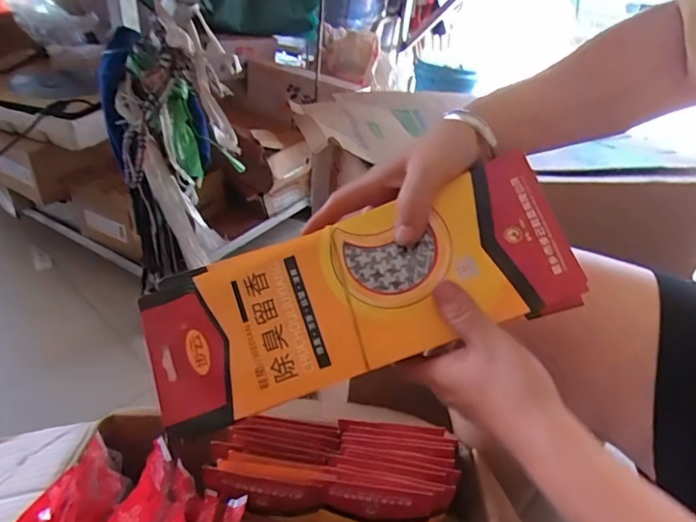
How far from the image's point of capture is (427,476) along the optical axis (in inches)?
16.48

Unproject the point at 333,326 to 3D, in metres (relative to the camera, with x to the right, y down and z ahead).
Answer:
(-0.010, 0.046, 0.326)

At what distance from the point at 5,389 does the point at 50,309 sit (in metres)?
0.21

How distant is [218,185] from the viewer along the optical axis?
1052 mm

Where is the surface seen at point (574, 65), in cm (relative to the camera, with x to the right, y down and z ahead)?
(17.4, -15.0, 36.1)

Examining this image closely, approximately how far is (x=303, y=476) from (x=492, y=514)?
0.17m

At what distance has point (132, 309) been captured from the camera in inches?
39.71

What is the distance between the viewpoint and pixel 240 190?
109.0cm

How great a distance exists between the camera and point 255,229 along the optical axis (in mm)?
1142

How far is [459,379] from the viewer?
0.30 metres

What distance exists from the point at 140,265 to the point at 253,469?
0.66 m

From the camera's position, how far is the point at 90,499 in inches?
14.56

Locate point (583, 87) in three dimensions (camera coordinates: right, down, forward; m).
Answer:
(0.176, -0.129, 0.350)

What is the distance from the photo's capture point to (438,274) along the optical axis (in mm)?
322

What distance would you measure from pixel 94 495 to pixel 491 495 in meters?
0.34

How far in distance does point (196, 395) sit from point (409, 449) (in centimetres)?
21.9

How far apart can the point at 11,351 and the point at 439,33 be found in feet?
5.94

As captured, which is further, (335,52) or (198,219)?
(335,52)

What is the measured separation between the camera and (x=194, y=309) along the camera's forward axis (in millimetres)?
340

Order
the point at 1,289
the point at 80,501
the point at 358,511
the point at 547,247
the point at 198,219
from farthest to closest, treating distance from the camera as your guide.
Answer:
the point at 1,289, the point at 198,219, the point at 358,511, the point at 80,501, the point at 547,247

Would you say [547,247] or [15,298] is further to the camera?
[15,298]

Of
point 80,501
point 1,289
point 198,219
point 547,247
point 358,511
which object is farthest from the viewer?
point 1,289

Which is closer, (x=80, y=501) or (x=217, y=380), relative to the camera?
(x=217, y=380)
